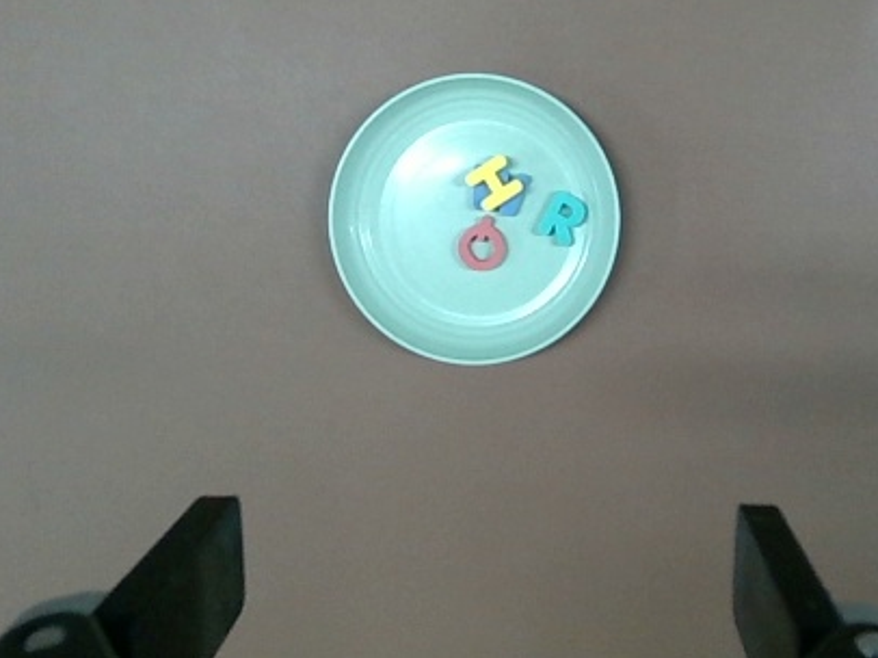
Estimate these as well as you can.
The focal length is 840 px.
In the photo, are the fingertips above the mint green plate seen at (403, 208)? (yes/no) no
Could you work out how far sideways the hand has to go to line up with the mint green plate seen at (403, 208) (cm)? 8.9 to the left
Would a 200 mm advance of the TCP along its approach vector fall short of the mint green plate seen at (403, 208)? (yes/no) yes
